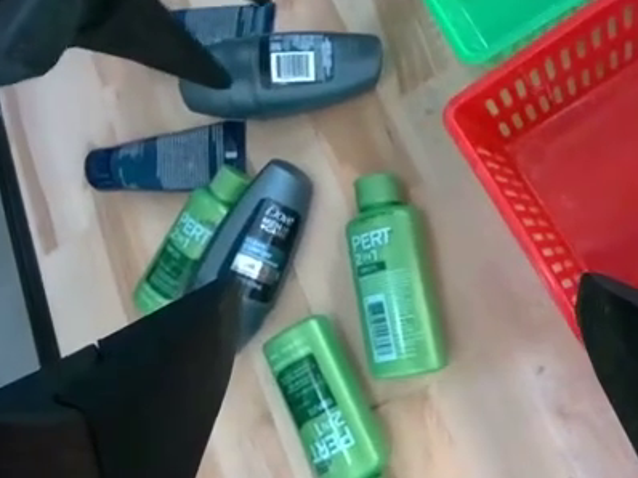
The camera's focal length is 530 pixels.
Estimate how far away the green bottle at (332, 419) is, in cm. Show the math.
True span: about 3.6 cm
Opposite edges: (299, 434), (367, 404)
Apparent span = sqrt((367 - 299)^2 + (434 - 404)^2) = 74 px
Distance = focal length * true span / apparent span = 530 * 3.6 / 74 = 25.8 cm
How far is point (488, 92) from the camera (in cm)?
21.2
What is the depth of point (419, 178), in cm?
27.4
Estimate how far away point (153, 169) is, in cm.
31.6
